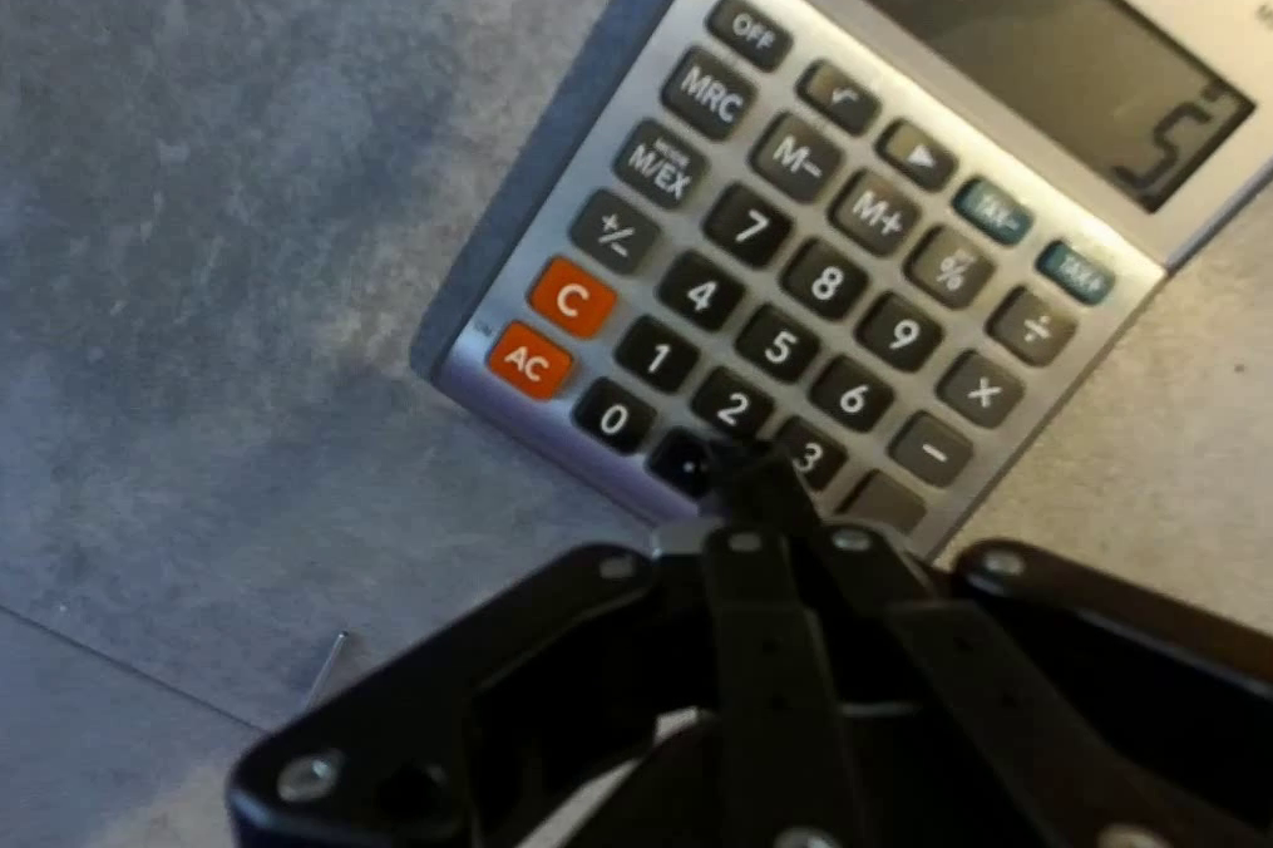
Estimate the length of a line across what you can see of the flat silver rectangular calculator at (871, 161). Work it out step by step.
Real span ≈ 11.2 cm
Edge pixels: (610, 7), (1132, 315)
Span in the image = √((1132 - 610)² + (315 - 7)²) = 606 px
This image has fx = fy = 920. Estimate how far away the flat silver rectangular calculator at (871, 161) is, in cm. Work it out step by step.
Distance from the camera = focal length · real span / span in the image = 920 · 11.2 / 606 = 17.0 cm
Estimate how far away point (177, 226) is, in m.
0.18
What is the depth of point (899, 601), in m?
0.11
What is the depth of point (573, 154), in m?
0.16
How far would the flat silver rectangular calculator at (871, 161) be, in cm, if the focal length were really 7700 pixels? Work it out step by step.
Distance from the camera = focal length · real span / span in the image = 7700 · 11.2 / 606 = 142.3 cm
